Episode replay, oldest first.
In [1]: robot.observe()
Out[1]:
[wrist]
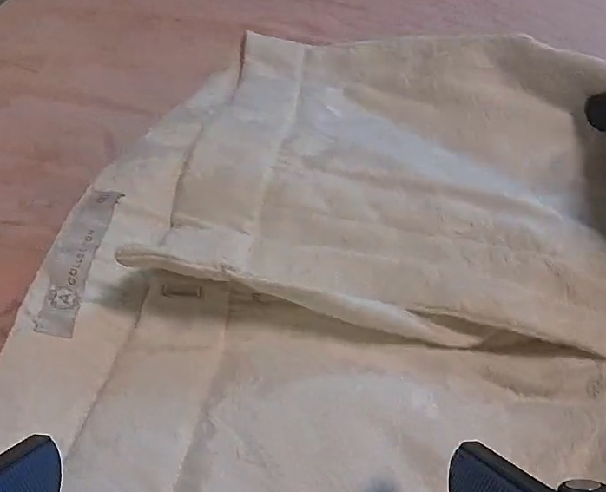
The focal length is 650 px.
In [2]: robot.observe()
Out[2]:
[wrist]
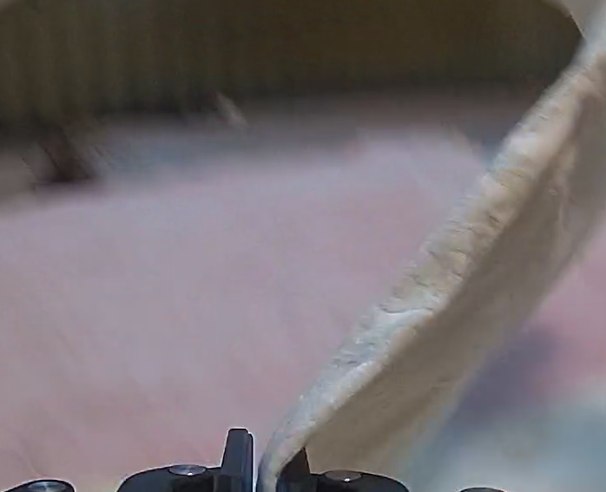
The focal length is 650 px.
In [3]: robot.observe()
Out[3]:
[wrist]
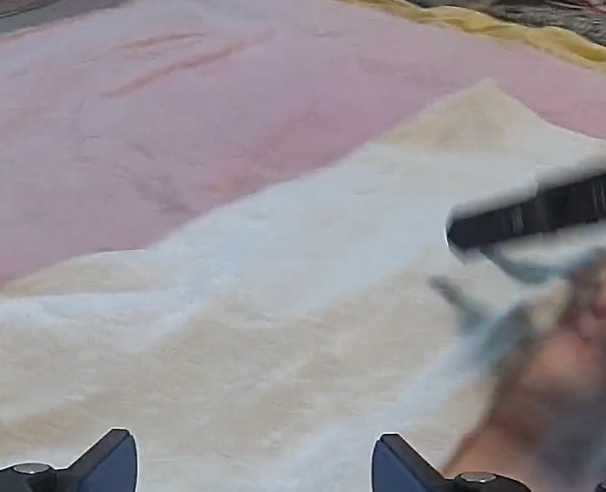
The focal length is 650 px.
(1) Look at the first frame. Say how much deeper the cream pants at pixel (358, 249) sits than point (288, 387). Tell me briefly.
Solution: Around 0.036 m, I think.
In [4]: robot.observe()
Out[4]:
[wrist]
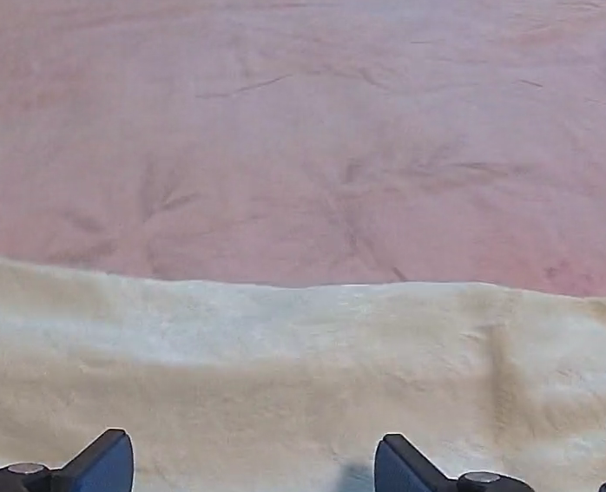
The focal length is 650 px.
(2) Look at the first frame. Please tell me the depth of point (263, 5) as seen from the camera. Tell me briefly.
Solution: About 0.440 m from the camera.
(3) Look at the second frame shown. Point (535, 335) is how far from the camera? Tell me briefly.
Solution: Estimated at 0.412 m.
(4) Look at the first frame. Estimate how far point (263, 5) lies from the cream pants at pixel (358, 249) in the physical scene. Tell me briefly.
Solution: Roughly 0.273 m.
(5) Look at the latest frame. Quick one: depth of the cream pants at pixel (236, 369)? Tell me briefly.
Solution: Looks like 0.166 m.
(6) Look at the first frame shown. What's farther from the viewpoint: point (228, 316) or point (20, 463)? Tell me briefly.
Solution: Point (228, 316), it's more distant.
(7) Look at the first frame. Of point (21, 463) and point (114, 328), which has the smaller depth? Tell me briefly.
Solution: Should be point (21, 463).
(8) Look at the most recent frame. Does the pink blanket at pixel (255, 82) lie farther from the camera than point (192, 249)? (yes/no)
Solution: Yes.
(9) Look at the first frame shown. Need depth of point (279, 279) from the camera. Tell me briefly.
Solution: 0.217 m from the camera.
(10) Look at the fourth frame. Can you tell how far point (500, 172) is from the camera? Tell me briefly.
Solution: Depth: 0.289 m.
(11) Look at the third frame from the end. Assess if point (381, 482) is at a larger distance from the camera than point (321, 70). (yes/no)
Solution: No.
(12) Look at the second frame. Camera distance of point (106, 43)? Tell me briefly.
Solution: 1.362 m, roughly.
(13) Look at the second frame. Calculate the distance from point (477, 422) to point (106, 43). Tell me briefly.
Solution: Roughly 1.289 m.
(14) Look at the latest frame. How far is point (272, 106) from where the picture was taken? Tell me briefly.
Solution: Looks like 0.310 m.
